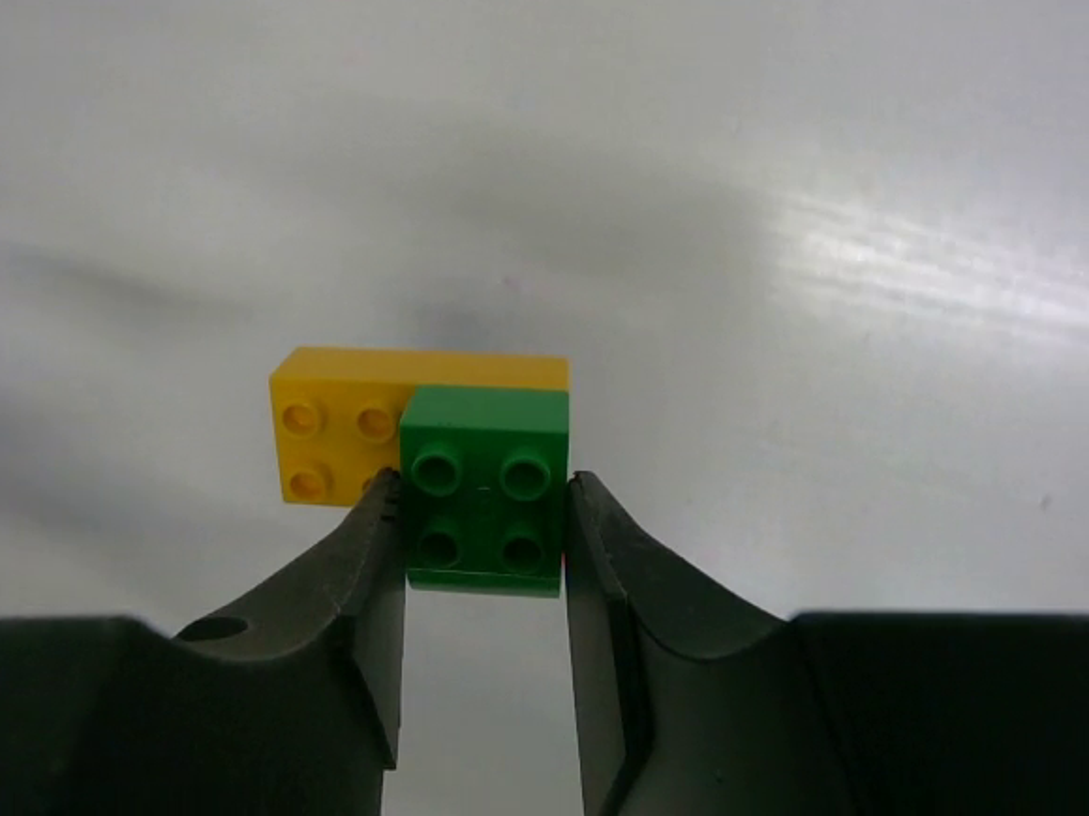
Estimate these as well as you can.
### How far does the green lego seen at x=483, y=449 sit from the yellow lego seen at x=342, y=398?
A: 3.5 cm
B: 12.8 cm
C: 6.7 cm
D: 24.5 cm
A

### need width of the green lego seen at x=483, y=449
A: 3.0 cm
B: 1.8 cm
A

